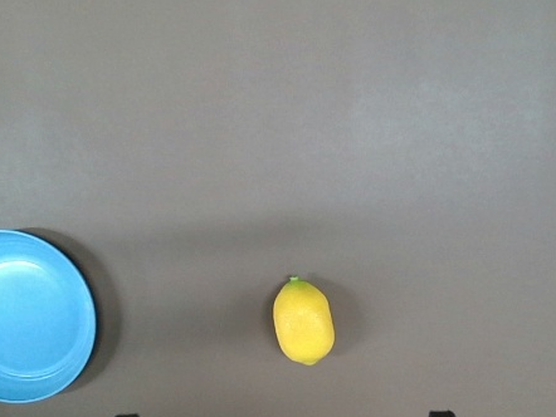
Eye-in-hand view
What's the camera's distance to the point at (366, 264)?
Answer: In this image, the depth of the point at (366, 264) is roughly 522mm.
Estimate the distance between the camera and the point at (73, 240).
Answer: The point at (73, 240) appears at a camera distance of 567mm.
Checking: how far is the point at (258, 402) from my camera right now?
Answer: The range from the camera to the point at (258, 402) is 549mm.
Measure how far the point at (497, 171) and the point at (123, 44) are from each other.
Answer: The actual distance between the point at (497, 171) and the point at (123, 44) is close to 418mm.
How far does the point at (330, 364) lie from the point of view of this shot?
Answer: From the look of it, the point at (330, 364) is 535mm from the camera.
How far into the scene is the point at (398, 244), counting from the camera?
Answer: From the look of it, the point at (398, 244) is 516mm from the camera.
